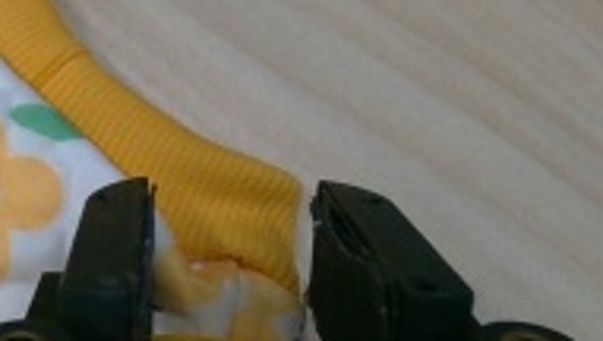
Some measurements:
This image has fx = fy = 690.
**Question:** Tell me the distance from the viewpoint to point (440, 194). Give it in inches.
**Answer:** 5.4 in

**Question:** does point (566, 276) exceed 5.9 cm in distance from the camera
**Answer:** yes

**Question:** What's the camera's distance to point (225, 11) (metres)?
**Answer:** 0.146 m

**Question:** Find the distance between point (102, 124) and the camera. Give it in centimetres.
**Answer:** 9.8 cm

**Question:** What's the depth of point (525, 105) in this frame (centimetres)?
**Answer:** 14.8 cm

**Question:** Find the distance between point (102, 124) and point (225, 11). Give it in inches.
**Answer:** 2.2 in

